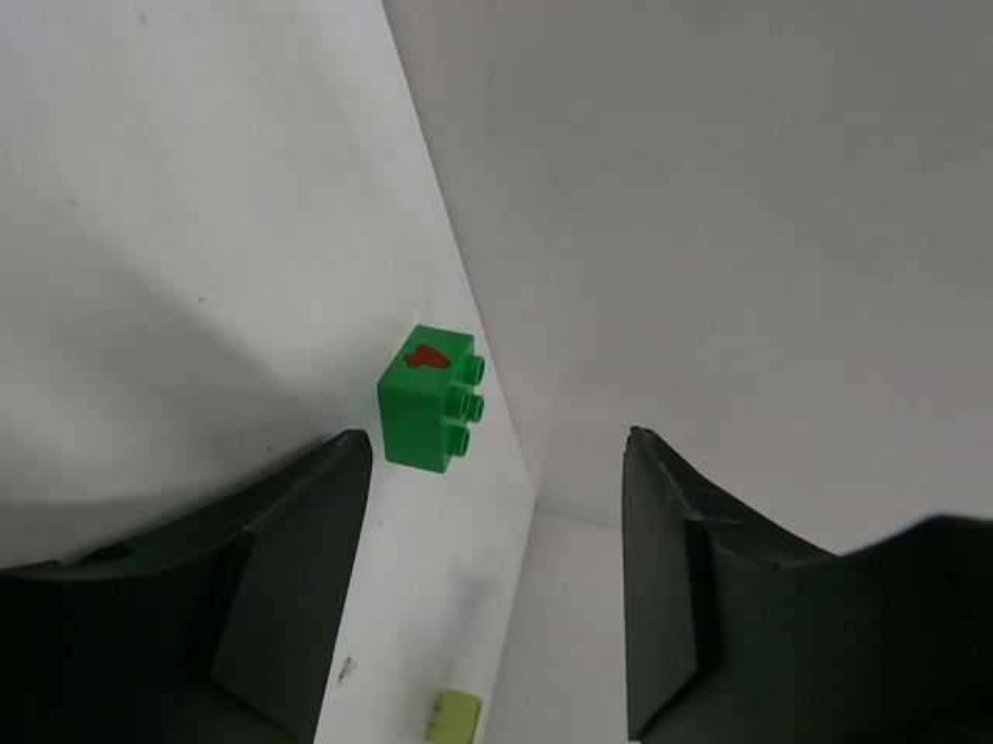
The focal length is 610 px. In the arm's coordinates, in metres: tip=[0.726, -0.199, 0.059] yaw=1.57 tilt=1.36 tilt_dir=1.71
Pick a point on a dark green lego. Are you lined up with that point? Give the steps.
Dark green lego: at (429, 402)
Spot straight below the gripper: (350, 424)
Gap right in the picture ≈ 0.018 m
Gap up in the picture ≈ -0.006 m (measured in the arm's xy plane; from this camera angle, the point appears above the landing spot)
Picture right, in the arm's axes = (cos(yaw), sin(yaw)) = (cos(1.57), sin(1.57)) = (0.001, 1.000)
Picture up, in the arm's axes = (-sin(yaw), cos(yaw)) = (-1.000, 0.001)
Move = gap right × picture right + gap up × picture up = 0.018 × (0.001, 1.000) + (-0.006) × (-1.000, 0.001) = (0.006, 0.018) m
Target = tip + move = (0.726, -0.199) + (0.006, 0.018) = (0.732, -0.181) m
Distance to move = √(0.006² + 0.018²) = 0.019 m
Lined up (within 0.02 m)? 0.019 < 0.02, so yes
